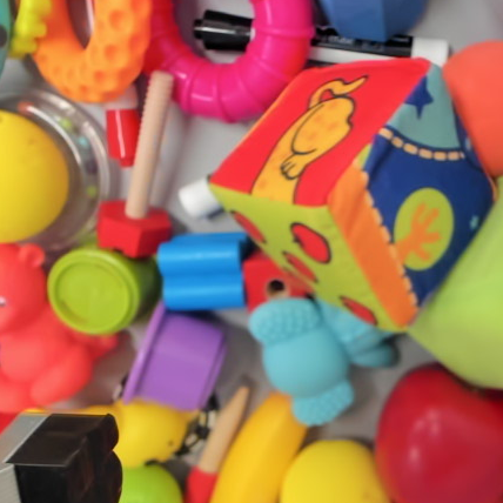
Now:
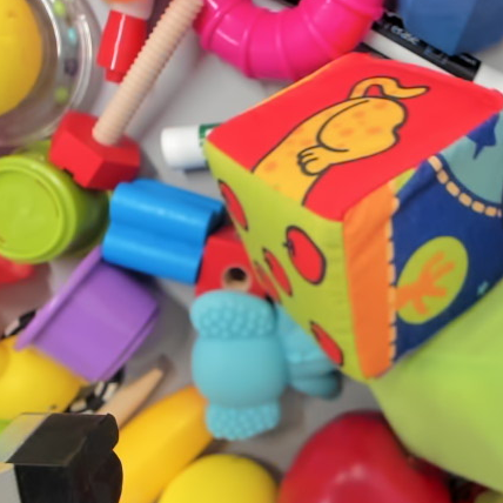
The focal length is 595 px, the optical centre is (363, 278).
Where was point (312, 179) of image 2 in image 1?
[294, 181]
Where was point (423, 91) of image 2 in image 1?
[363, 80]
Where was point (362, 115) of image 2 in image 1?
[321, 118]
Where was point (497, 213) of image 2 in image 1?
[460, 155]
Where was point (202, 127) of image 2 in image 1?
[208, 176]
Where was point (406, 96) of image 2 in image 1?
[351, 90]
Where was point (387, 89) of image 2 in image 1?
[335, 90]
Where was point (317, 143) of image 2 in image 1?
[293, 153]
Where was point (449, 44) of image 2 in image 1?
[379, 33]
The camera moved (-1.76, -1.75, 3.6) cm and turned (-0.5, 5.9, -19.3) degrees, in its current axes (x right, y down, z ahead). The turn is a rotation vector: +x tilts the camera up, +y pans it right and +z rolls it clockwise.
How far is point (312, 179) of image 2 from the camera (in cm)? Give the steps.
Same point in image 1: (294, 181)
Lens distortion: small
Corrected for the turn = (294, 181) rotated by (0.5, -5.9, 19.3) degrees = (270, 146)
Shift in x = 270 - 312 = -42 px
Pixels from centre = 270 - 363 = -93 px
Depth = (focal length * move right - pixels from centre * move ahead) / shift = (595 * (-1.76) - (-93) * 3.6) / (-42) = (-1047.2 - (-334.8)) / (-42) = -712.4 / (-42) = 17.0 cm
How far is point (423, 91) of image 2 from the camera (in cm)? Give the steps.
Same point in image 1: (363, 80)
Lens distortion: small
Corrected for the turn = (363, 80) rotated by (0.5, -5.9, 19.3) degrees = (369, 75)
Shift in x = 369 - 423 = -54 px
Pixels from centre = 369 - 363 = 6 px
Depth = (focal length * move right - pixels from centre * move ahead) / shift = (595 * (-1.76) - 6 * 3.6) / (-54) = (-1047.2 - 21.6) / (-54) = -1068.8 / (-54) = 19.8 cm
